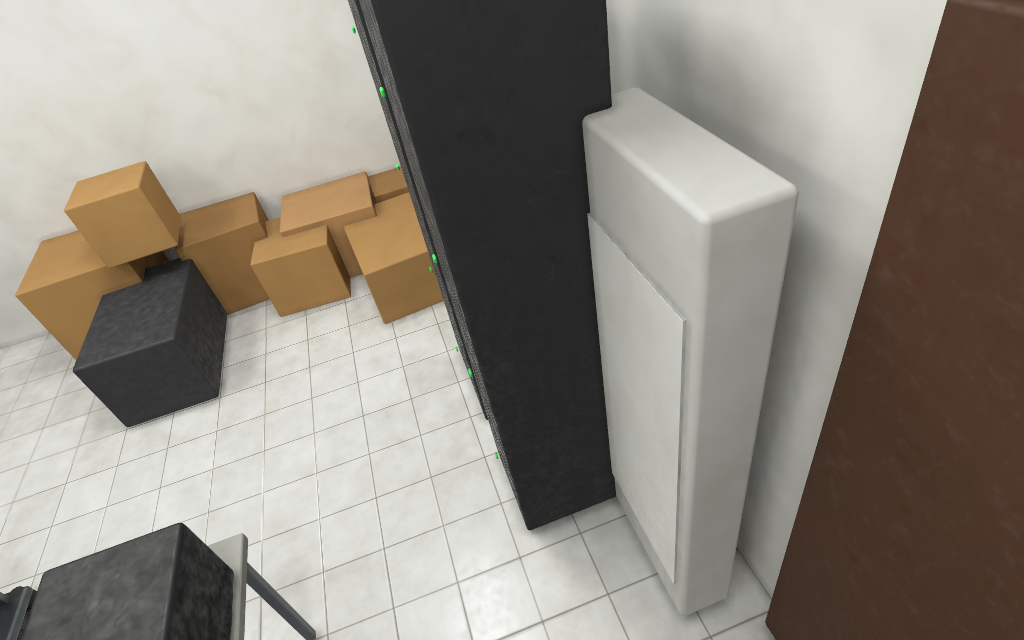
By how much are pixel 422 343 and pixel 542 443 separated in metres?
1.712

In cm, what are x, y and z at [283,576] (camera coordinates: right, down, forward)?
(-109.7, 123.1, 278.7)

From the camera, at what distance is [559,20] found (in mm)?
1396

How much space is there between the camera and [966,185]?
89.4cm

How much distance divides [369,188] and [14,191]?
2.421 metres

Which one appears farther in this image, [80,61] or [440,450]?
[80,61]

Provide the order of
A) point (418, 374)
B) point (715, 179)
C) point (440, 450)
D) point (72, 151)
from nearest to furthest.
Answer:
1. point (715, 179)
2. point (440, 450)
3. point (418, 374)
4. point (72, 151)

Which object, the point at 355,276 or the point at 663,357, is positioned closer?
the point at 663,357

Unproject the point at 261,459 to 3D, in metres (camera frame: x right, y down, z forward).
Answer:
(-1.449, 0.807, 3.359)

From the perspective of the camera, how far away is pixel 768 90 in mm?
1377

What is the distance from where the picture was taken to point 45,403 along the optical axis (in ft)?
13.372

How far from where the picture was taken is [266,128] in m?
4.326

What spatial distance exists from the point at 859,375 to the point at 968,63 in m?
0.667

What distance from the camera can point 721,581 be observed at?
7.358ft

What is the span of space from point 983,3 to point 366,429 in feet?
10.459

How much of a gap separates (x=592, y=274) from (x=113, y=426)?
352.0cm

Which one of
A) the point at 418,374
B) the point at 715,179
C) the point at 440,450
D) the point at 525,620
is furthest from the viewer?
the point at 418,374

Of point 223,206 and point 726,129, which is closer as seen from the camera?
point 726,129

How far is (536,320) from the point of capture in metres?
1.953

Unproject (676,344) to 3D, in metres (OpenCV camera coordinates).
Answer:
(0.404, 0.060, 1.428)

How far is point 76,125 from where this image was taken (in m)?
3.948

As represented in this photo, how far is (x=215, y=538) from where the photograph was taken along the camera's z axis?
9.880ft

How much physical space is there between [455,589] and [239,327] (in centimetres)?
276.7
